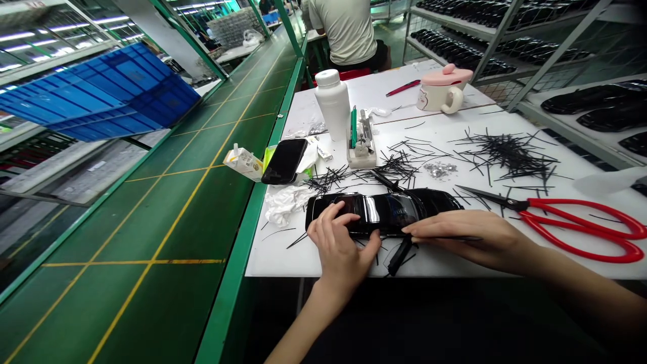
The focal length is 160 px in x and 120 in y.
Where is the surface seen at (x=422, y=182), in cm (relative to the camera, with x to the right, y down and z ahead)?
(17.5, 0.1, 30.4)

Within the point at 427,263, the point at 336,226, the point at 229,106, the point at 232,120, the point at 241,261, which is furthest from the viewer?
the point at 229,106

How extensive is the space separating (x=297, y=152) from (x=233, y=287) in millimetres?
386

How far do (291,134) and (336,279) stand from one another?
503mm

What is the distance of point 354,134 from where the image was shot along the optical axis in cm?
36.8

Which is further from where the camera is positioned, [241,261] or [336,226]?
[241,261]

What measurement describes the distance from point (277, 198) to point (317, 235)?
0.140m

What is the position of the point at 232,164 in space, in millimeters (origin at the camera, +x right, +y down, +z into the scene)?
(-207, -50, 341)

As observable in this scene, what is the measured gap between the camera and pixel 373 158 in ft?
1.074

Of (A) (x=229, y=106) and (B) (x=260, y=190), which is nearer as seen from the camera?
(B) (x=260, y=190)

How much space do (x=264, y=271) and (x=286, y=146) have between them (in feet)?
1.184

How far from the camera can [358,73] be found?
134.9 centimetres

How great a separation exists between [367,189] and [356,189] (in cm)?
2.2

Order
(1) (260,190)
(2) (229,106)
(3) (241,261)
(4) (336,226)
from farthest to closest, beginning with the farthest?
1. (2) (229,106)
2. (1) (260,190)
3. (3) (241,261)
4. (4) (336,226)

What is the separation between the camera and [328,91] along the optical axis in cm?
31.2

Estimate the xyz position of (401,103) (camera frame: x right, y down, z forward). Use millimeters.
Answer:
(222, -320, 498)

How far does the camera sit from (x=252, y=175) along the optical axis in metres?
0.387

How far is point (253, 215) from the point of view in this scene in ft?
1.197

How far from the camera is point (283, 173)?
451 millimetres

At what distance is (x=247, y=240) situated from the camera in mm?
328

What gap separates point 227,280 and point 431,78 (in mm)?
718

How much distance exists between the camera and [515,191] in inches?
10.19
